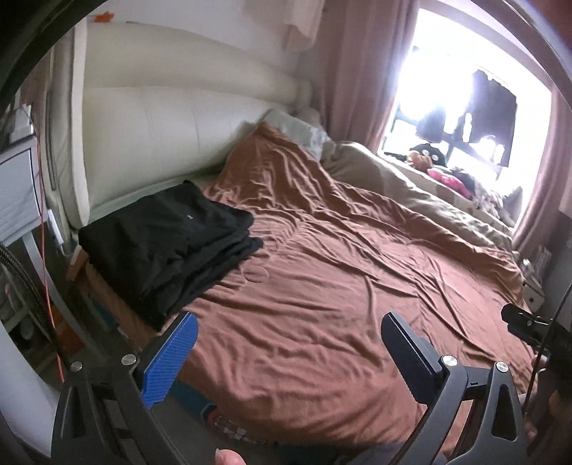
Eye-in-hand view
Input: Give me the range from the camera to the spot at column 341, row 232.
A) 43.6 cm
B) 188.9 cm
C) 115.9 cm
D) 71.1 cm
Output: D
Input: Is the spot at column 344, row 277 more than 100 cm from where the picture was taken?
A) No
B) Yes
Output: A
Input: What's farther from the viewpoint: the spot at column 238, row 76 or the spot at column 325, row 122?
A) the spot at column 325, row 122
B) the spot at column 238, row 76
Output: A
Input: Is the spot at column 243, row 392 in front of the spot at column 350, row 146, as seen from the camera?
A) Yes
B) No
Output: A
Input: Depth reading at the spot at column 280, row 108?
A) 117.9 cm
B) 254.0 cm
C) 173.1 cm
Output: A
